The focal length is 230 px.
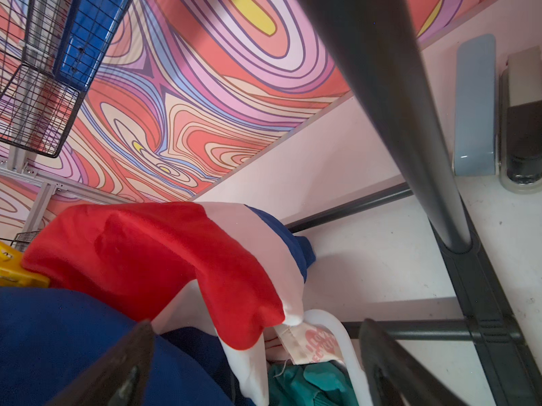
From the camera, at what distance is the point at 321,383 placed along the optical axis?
0.243 meters

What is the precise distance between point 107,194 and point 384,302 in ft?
2.932

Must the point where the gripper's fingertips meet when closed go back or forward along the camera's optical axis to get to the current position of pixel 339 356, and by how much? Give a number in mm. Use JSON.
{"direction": "forward", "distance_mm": 151}

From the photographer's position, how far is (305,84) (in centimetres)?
48.4

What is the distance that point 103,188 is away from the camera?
2.503ft

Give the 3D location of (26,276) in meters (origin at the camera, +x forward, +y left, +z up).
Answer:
(0.150, 0.173, -0.049)

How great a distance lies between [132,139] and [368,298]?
2.094 feet

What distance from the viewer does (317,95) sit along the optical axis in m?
0.506

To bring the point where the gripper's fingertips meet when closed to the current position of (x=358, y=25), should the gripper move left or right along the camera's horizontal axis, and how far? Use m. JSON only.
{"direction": "right", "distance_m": 0.029}

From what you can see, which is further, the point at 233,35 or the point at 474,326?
the point at 233,35

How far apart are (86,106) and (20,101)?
111 millimetres

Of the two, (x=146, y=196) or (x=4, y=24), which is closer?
(x=4, y=24)

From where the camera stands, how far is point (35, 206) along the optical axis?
2.051 feet

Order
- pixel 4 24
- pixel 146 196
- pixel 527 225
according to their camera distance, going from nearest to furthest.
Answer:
pixel 527 225, pixel 4 24, pixel 146 196

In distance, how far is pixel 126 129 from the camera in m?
0.561

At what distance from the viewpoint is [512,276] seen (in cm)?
25.4

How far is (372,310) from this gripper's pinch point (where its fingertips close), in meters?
0.286

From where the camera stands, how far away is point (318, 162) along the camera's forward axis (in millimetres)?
474

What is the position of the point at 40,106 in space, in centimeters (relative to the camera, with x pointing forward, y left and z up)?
(45.9, 49.7, 19.5)

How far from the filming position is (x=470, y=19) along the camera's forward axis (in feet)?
1.208

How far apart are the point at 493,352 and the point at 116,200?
38.36 inches

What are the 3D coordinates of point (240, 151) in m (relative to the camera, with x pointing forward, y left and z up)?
(0.642, 0.089, 0.138)

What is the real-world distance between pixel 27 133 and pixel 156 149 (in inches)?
10.81

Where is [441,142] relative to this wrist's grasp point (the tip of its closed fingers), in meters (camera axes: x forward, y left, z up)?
(0.018, -0.085, 0.077)

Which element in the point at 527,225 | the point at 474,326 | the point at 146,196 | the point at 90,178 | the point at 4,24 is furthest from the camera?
the point at 146,196

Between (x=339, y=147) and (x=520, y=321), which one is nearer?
(x=520, y=321)

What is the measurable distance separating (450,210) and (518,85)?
21.4cm
